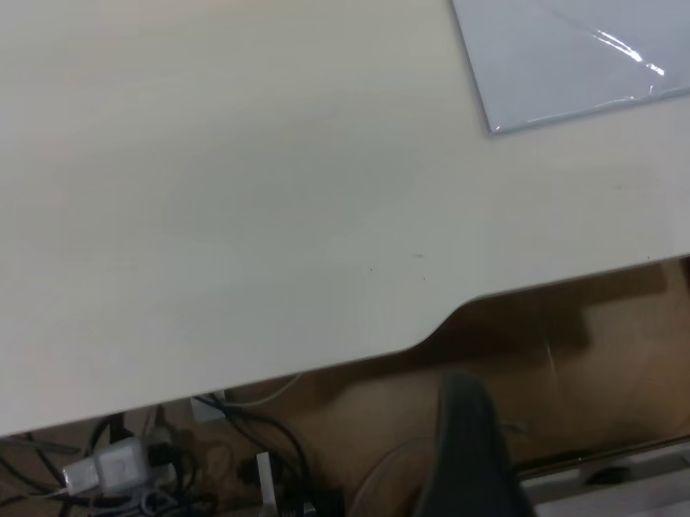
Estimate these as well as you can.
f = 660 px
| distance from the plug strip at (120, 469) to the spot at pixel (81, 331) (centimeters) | 71.7 |
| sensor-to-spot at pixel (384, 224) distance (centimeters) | 45.8 |
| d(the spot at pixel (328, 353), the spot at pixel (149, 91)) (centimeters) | 22.8 |
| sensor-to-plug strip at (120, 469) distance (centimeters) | 107.1 |
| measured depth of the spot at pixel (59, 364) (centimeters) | 43.7 |
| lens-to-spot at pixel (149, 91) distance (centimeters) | 47.5 |
